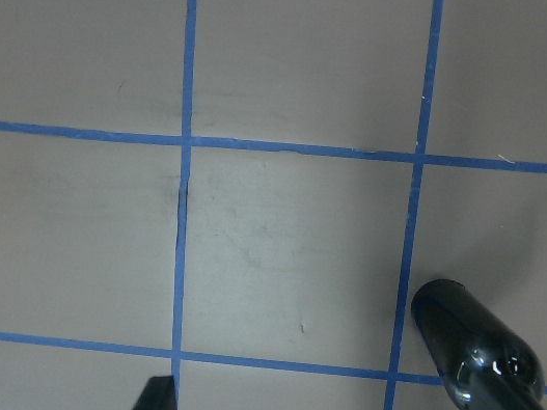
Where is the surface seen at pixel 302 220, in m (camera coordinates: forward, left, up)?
(0.505, -0.031, -0.016)

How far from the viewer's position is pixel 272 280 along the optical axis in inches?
20.34

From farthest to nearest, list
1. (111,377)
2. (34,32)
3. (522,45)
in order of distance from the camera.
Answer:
(111,377), (34,32), (522,45)

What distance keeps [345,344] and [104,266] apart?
0.28 metres

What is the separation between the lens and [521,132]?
47.5 centimetres

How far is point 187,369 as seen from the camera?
53.9cm

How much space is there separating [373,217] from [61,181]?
0.33 metres

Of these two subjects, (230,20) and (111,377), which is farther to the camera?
(111,377)

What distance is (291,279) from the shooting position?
51.5cm

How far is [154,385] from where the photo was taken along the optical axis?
13.8cm

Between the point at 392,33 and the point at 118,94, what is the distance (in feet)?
0.93

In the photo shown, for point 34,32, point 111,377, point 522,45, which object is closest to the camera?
point 522,45

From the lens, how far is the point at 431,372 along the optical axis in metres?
0.52

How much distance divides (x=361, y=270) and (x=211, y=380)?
8.25 inches

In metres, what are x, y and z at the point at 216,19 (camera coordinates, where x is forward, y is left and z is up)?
(0.483, 0.057, 0.186)

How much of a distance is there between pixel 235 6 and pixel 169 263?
10.78 inches

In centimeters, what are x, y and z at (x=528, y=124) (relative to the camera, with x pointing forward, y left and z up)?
(47.3, -25.4, 8.1)

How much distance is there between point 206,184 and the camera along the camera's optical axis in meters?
0.51

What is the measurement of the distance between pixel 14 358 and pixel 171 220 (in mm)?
250

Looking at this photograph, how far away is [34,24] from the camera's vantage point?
1.634 feet

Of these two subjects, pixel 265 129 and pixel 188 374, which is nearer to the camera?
pixel 265 129

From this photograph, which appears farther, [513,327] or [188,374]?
[188,374]

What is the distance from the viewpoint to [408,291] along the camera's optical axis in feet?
1.66
